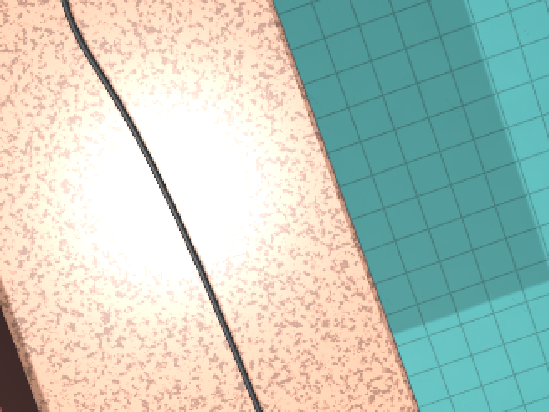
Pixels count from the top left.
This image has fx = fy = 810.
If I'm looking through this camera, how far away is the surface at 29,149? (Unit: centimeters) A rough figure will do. About 40 cm.
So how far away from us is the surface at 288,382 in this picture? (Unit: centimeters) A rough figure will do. About 41 cm.
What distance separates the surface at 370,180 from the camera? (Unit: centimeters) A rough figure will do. About 120 cm.
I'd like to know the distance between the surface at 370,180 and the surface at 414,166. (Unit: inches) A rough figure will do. About 3 in.
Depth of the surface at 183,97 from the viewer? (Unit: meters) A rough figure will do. About 0.39 m.
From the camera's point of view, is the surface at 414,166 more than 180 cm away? Nope.
